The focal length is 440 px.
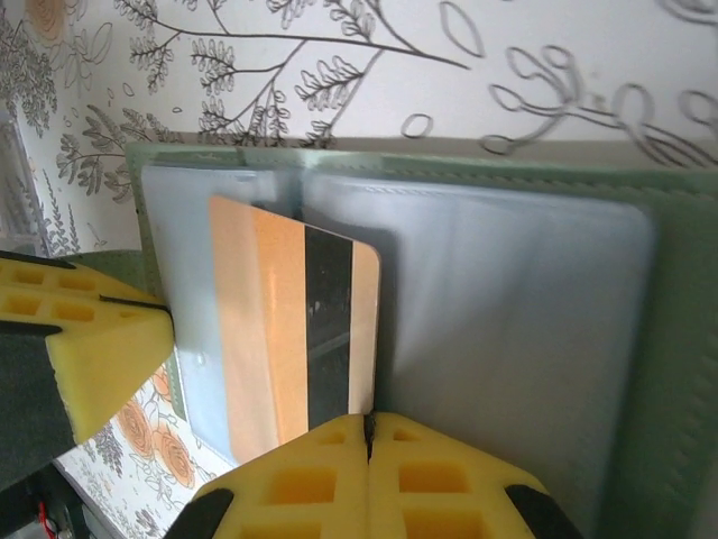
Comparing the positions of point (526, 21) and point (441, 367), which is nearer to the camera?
point (526, 21)

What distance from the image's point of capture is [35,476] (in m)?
0.385

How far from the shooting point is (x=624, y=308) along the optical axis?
6.8 cm

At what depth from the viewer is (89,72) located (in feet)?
0.515

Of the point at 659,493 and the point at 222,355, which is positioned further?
the point at 222,355

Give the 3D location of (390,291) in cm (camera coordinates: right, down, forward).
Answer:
(0.6, 0.5, 9.4)

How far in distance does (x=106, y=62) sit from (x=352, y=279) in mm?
125

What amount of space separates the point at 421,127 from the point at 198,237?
2.81 inches

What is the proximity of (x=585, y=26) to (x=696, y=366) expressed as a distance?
51 millimetres

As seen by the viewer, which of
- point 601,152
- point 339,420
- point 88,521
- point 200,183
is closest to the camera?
point 601,152

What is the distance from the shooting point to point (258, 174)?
10.2 cm

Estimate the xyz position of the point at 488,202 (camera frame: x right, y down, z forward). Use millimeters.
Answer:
(22, -12, 76)

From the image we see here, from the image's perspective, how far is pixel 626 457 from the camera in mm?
75

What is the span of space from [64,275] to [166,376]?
6.1 cm

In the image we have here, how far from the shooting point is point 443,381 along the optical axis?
0.091m

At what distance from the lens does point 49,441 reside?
0.116m

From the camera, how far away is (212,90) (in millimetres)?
116

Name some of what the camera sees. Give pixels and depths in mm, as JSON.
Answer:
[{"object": "beige credit card", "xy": [281, 325], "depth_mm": 111}]
